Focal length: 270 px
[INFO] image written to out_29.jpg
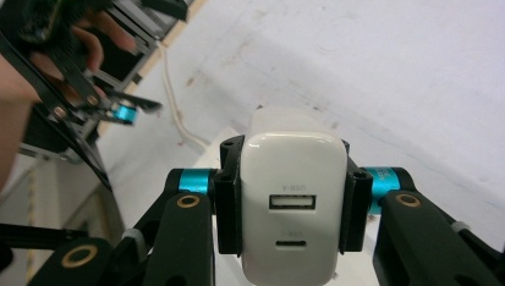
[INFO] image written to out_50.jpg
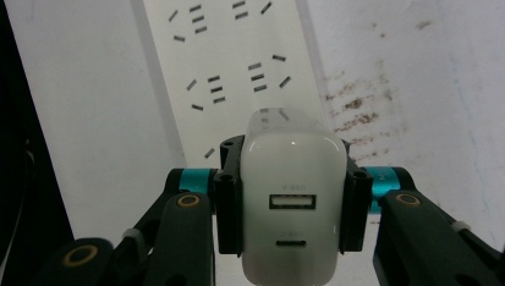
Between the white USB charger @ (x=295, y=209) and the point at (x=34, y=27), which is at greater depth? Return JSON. {"result": "point at (x=34, y=27)"}
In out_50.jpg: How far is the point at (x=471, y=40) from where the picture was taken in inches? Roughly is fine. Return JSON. {"result_in": 6}
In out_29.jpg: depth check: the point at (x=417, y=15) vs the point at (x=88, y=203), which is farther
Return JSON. {"result": "point at (x=88, y=203)"}
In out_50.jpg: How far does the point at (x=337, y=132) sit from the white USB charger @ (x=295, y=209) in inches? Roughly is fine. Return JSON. {"result_in": 4}
